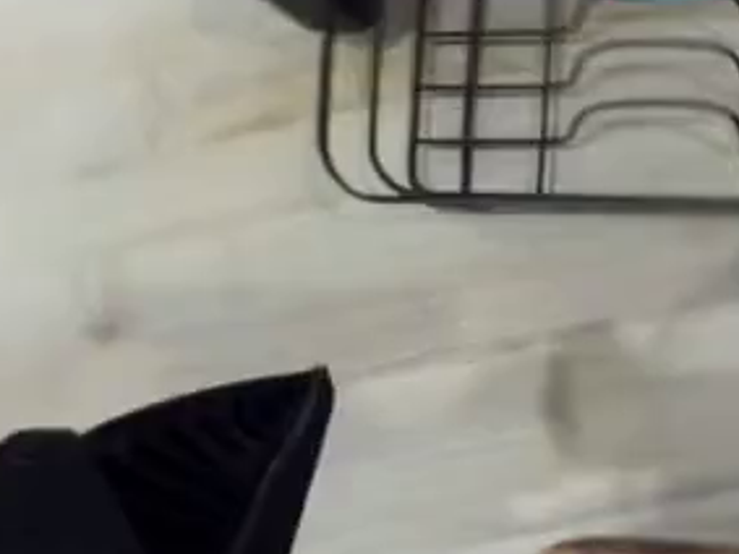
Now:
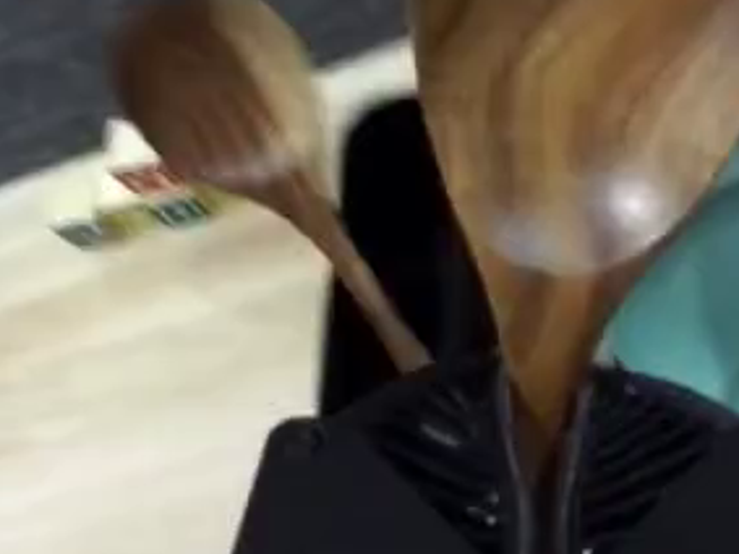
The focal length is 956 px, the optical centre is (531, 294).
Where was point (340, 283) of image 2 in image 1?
out of view
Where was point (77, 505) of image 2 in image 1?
out of view
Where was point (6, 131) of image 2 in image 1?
out of view
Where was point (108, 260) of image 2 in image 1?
out of view
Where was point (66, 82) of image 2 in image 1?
out of view
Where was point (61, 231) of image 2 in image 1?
out of view
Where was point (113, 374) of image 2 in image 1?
out of view
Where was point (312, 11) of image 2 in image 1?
out of view
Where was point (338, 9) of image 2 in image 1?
out of view
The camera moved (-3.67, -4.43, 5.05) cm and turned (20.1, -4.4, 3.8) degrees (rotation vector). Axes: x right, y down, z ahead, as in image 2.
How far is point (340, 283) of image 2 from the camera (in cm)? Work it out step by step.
In image 1: out of view, so can't triangulate
Depth by eye ≈ 39.0 cm
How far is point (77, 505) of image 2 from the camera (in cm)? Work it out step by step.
In image 1: out of view, so can't triangulate
Depth by eye ≈ 51.5 cm
